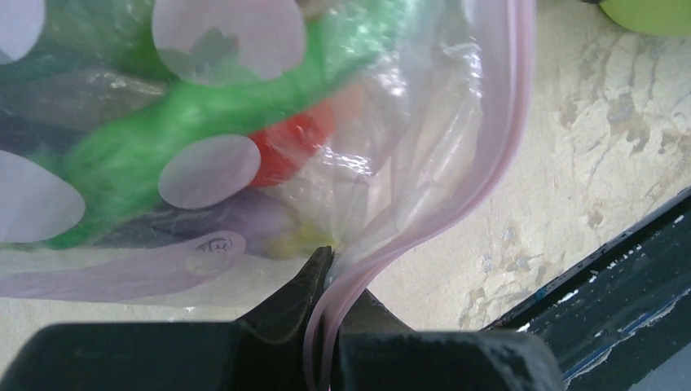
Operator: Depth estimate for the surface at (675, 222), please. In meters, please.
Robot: About 0.270 m.
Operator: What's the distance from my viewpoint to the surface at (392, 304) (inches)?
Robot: Roughly 8.5 in from the viewpoint.
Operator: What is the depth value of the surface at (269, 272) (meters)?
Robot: That's 0.192 m.
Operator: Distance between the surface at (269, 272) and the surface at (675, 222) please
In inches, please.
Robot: About 12.1 in, straight-line.
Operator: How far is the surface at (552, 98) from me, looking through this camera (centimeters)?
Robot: It's 22.0 cm away.
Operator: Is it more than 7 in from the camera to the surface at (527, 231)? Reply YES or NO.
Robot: YES
